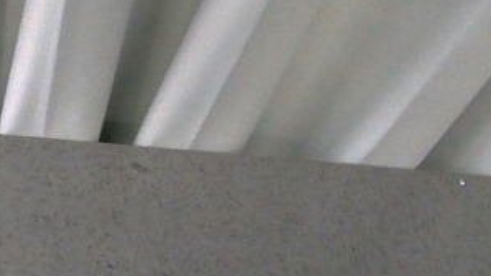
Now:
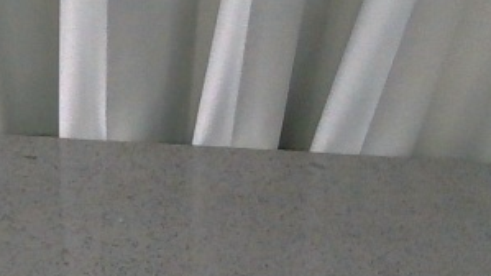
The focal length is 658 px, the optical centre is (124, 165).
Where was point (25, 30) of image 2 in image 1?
out of view
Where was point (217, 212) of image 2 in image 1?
[15, 243]
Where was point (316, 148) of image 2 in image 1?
[141, 141]
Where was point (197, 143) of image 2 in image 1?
[3, 132]
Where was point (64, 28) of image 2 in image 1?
out of view
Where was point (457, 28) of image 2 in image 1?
[308, 30]
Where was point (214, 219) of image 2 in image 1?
[10, 254]
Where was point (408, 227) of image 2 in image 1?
[228, 259]
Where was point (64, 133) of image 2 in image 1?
out of view
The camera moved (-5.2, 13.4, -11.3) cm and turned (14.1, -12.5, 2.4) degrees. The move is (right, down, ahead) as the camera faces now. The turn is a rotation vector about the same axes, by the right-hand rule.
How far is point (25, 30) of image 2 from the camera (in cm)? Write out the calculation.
Same point in image 1: out of view, so can't triangulate
Estimated depth ~ 64.1 cm
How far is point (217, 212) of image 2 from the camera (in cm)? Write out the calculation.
Same point in image 1: (15, 243)
Lens distortion: small
With the camera's turn undone = (15, 243) rotated by (-14.1, 12.5, -2.4) degrees = (165, 416)
Disparity in y = 416 - 212 = 204 px
Pixels from centre = 416 - 165 = 251 px
Depth = (focal length * move down - pixels from centre * move ahead) / disparity = (658 * 13.4 - 251 * (-11.3)) / 204 = (8817.2 - (-2836.3)) / 204 = 11653.5 / 204 = 57.1 cm
